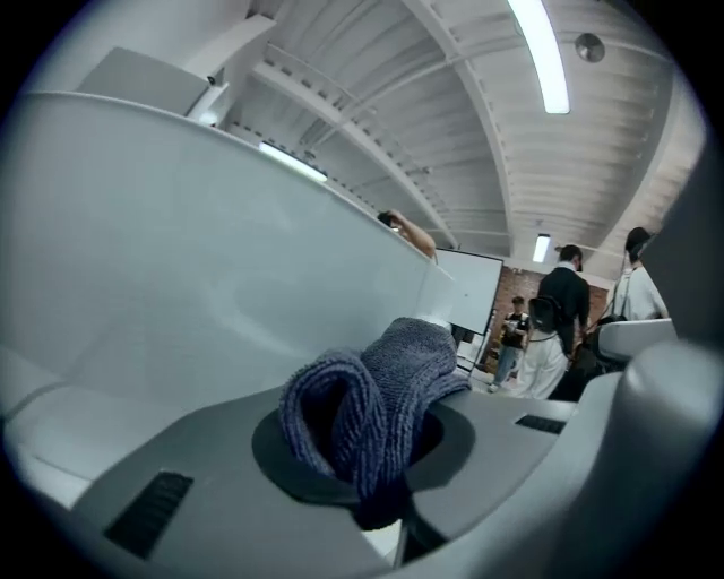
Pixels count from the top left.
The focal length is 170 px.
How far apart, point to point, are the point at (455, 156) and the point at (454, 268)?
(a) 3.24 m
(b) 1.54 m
b
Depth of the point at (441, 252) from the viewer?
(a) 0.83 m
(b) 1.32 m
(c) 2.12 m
c
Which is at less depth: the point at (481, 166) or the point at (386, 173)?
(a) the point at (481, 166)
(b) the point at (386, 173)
a
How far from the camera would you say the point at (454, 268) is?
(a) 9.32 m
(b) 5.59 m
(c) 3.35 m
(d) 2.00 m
d
